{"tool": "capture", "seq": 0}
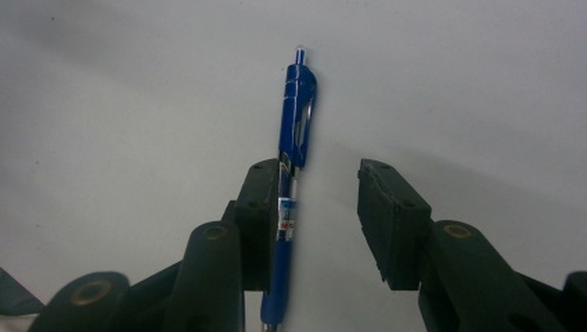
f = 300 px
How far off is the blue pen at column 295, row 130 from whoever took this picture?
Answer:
14.7 cm.
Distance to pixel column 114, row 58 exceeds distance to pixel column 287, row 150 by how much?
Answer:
4.8 cm.
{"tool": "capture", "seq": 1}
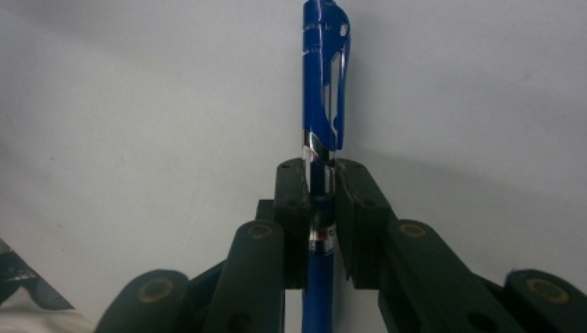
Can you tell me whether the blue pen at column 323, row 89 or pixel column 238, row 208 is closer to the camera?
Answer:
The blue pen at column 323, row 89.
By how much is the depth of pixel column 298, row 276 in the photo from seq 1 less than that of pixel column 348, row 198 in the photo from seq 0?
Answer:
7.0 cm.
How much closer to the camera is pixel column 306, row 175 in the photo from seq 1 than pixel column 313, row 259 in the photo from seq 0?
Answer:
5.6 cm.
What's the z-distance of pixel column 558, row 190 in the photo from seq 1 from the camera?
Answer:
9.5 cm.
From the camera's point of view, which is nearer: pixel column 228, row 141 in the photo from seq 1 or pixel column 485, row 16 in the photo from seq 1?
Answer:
Pixel column 485, row 16 in the photo from seq 1.
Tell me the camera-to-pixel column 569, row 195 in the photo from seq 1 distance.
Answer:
9.4 cm.
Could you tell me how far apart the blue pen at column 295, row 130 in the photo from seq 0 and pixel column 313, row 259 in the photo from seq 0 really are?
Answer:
6.3 cm.
